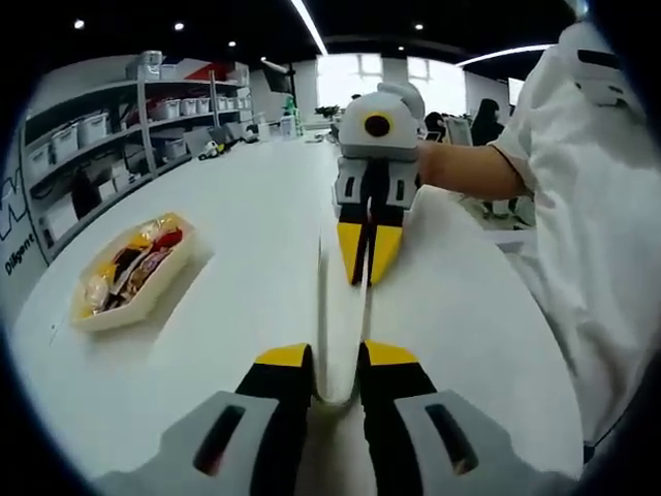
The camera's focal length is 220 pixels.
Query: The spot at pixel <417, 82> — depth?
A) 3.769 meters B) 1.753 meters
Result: A)
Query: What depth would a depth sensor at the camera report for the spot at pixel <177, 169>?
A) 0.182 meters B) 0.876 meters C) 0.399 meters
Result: B)
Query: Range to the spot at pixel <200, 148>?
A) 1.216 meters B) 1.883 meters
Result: B)
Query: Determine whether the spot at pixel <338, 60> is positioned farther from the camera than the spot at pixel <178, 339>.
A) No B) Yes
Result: B)
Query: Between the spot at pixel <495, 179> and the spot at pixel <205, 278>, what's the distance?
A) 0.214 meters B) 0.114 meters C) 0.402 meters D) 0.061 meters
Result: C)
